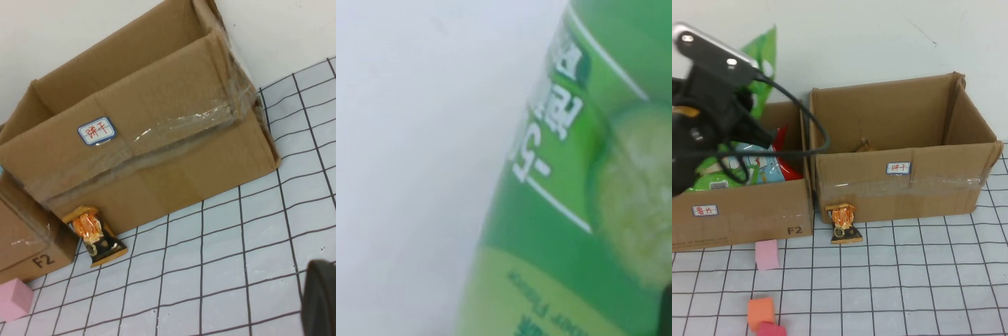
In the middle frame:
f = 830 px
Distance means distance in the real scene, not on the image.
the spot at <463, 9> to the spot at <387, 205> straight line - 8.8 cm.
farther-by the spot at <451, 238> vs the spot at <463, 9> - 5.3 cm.
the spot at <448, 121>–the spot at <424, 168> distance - 2.2 cm.
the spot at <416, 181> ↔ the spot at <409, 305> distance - 6.5 cm.
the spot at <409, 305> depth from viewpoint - 37.2 cm.
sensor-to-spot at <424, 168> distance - 33.9 cm.
